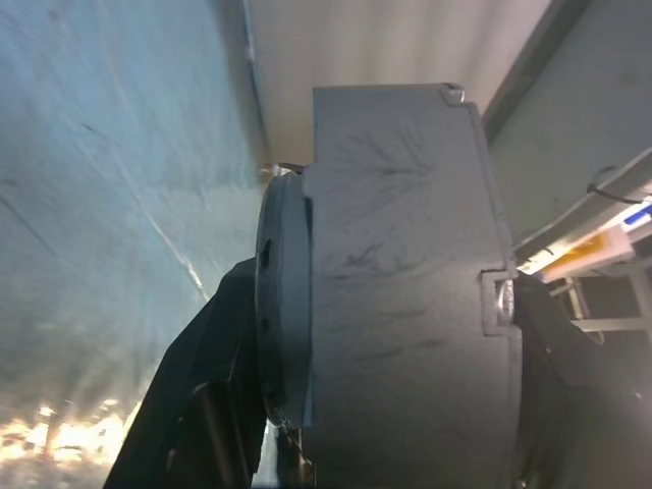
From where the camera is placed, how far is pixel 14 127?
11.1 cm

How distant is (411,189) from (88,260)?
0.429 ft

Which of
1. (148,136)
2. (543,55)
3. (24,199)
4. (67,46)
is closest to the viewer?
(24,199)

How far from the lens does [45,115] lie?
126mm

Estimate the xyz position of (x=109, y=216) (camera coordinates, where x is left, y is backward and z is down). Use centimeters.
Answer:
(9.2, -16.7, -1.2)

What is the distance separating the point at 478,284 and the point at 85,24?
0.571 ft

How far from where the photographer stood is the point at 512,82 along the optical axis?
2.024 ft

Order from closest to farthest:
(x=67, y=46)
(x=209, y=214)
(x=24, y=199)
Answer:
(x=24, y=199), (x=67, y=46), (x=209, y=214)

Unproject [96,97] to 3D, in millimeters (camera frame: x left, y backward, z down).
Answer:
(93, -159, -59)

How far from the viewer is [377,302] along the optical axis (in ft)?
0.208

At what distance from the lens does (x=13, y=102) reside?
0.367 ft

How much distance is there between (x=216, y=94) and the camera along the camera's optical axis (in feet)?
1.375

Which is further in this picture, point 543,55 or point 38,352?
point 543,55

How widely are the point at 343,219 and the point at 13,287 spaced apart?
0.325ft

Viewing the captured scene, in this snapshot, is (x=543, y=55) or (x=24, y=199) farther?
(x=543, y=55)

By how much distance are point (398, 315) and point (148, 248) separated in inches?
7.09

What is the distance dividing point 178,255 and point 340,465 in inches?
8.93

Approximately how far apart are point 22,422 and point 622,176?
0.467 meters

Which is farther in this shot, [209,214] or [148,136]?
[209,214]

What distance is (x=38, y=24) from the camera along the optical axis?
12.5cm

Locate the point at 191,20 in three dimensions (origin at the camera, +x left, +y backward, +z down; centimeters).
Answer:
(11.1, -32.1, -18.2)

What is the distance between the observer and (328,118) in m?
0.077

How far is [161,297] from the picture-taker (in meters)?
0.226
